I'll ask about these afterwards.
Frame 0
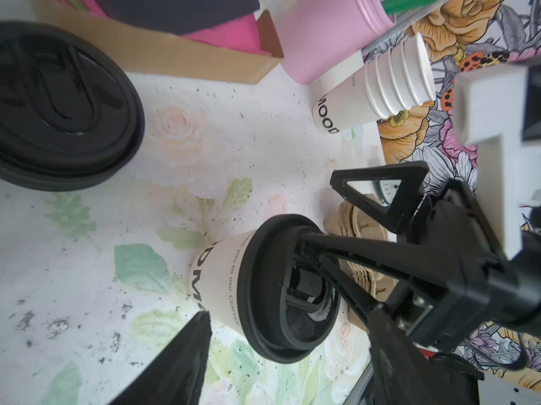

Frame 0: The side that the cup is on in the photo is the right.
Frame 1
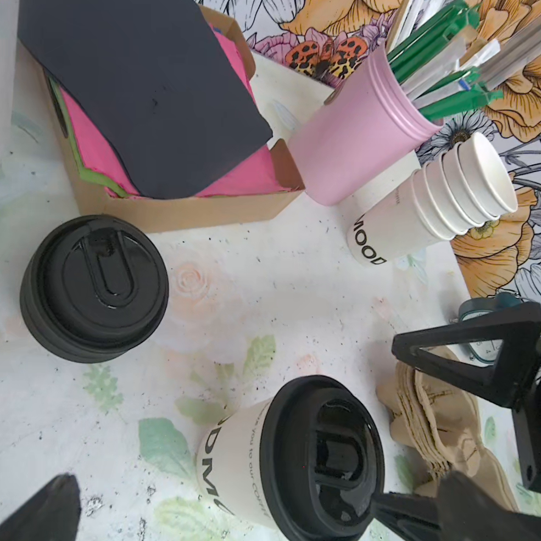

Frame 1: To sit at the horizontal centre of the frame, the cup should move left.
